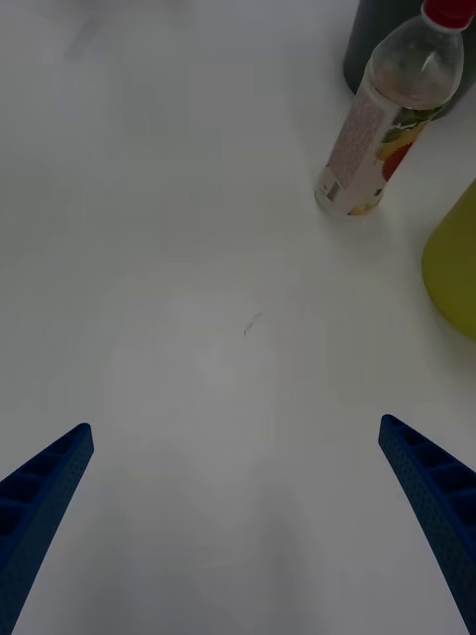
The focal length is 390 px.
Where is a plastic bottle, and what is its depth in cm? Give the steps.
Location: (387, 120)
Endpoints: (359, 85), (429, 120)
Size in pixels = √((429 − 359)² + (120 − 85)²) = 78 px
Physical size ≈ 6.1 cm
Depth = focal length × physical size / size in pixels = 390 × 6.1 / 78 = 30.5 cm
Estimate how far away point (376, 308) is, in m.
0.38
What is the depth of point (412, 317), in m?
0.38
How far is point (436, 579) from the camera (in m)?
0.30
